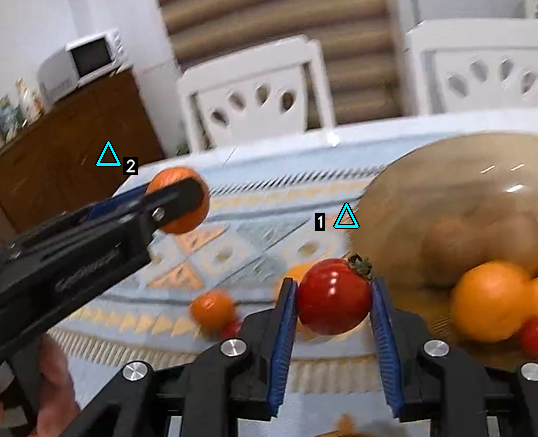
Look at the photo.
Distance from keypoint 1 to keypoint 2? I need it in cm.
~159.2 cm

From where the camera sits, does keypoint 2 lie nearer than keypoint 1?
no

